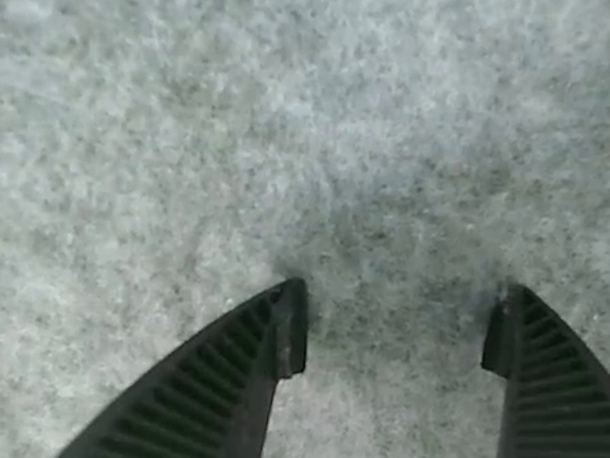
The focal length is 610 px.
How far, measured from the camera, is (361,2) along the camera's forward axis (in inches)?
4.10

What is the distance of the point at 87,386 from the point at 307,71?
0.075 meters

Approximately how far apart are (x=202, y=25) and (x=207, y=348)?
0.177ft

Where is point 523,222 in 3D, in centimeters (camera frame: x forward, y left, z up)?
(11.6, -4.2, 0.1)

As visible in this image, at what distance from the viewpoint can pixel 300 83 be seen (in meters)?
0.109

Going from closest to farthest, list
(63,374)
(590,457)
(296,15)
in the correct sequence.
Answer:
1. (590,457)
2. (296,15)
3. (63,374)

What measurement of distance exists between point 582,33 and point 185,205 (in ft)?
0.257

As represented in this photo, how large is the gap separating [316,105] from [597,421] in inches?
2.66

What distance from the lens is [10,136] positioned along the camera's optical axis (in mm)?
112

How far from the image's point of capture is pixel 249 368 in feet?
0.324

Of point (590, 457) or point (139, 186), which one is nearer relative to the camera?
point (590, 457)

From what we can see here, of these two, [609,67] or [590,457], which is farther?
[609,67]

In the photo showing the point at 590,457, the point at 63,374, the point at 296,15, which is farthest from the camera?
the point at 63,374

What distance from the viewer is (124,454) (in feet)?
0.271

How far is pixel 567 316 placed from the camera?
0.400 ft

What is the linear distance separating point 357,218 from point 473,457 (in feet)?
0.194

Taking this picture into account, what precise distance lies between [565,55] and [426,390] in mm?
71

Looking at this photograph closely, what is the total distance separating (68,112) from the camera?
110 mm

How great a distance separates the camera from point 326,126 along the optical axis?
0.363 ft

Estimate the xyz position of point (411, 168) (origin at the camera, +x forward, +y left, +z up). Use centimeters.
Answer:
(11.3, -2.0, 1.1)

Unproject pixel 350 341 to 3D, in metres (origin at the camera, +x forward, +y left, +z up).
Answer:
(0.124, -0.009, -0.022)

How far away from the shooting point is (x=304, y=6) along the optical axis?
0.343 feet
